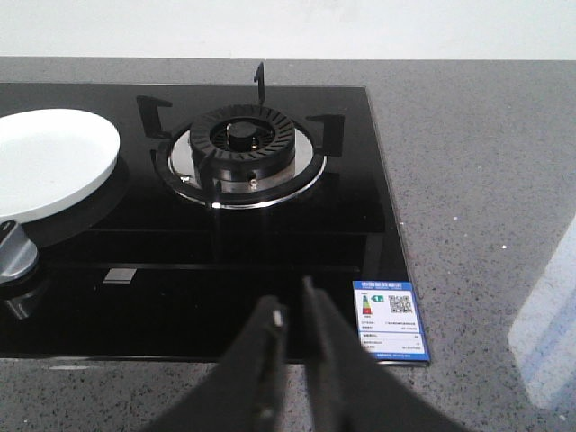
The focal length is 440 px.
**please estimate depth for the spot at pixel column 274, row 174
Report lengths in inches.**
about 17.2 inches

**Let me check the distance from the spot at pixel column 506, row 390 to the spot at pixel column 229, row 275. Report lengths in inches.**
about 8.2 inches

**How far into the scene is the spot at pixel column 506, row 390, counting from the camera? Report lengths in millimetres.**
about 290 millimetres

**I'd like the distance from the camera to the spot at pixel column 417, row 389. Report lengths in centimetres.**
about 29.0 centimetres

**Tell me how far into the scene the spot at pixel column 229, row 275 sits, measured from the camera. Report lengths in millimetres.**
about 355 millimetres

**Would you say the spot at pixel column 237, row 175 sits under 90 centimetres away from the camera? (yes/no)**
yes

